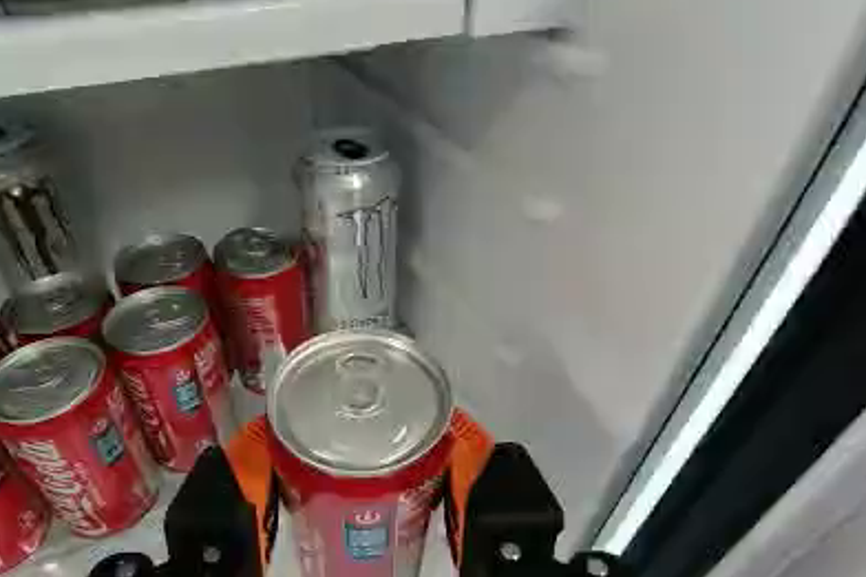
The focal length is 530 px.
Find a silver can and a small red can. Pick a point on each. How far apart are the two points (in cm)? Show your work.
Silver can: pixel (347, 173), depth ~ 29.3 cm
Small red can: pixel (259, 270), depth ~ 30.9 cm
Difference in the image plane ~ 7.3 cm
Depth difference = 30.9 - 29.3 = 1.6 cm
Distance = sqrt(difference in the image plane**2 + depth difference**2) = sqrt(7.3**2 + 1.6**2) = 7.5 cm
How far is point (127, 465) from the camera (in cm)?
27.3
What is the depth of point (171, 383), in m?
0.274
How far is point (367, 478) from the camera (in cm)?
13.5
